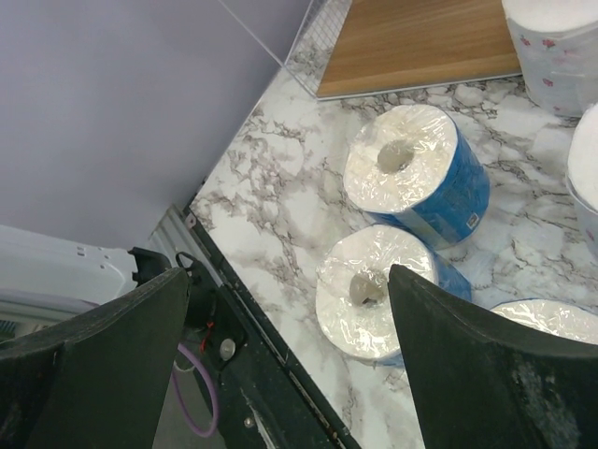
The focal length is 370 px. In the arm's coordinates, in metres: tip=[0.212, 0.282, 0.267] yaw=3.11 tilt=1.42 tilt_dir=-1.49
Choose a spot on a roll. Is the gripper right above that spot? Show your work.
Roll: pixel (414, 173)
Going straight down, the gripper lands at: (470, 357)
Offset right in the image ≈ 0.016 m, ignoring height (the point only appears left of the landing spot because of the viewpoint)
Offset up in the image ≈ 0.131 m
Image right, in the arm's axes = (cos(yaw), sin(yaw)) = (cos(3.11), sin(3.11)) = (-1.000, 0.032)
Image up, in the arm's axes = (-sin(yaw), cos(yaw)) = (-0.032, -1.000)
Move = offset right * image right + offset up * image up = 0.016 * (-1.000, 0.032) + 0.131 * (-0.032, -1.000) = (-0.020, -0.130) m
Goal = tip + move = (0.212, 0.282) + (-0.020, -0.130) = (0.192, 0.152) m
Length of the move = sqrt((-0.020)^2 + (-0.130)^2) = 0.132 m
Lined up (within 0.02 m)? 0.132 >= 0.02, so no
